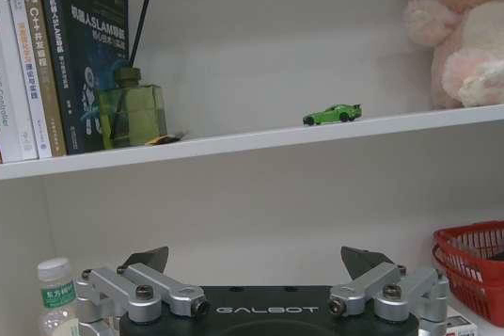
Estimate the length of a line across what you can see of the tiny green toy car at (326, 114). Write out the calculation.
Actual size ≈ 8.0 cm
Edge pixels: (303, 118), (361, 110)
Apparent size = √((361 − 303)² + (118 − 110)²) = 59 px
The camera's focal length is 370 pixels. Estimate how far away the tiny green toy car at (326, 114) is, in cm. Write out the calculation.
Depth = focal length × actual size ÷ apparent size = 370 × 8.0 ÷ 59 = 50.2 cm
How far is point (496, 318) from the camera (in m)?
0.570
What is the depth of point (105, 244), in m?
0.704
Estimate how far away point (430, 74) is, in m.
0.683
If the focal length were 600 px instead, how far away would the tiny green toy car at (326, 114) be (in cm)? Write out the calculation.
Depth = focal length × actual size ÷ apparent size = 600 × 8.0 ÷ 59 = 81.4 cm
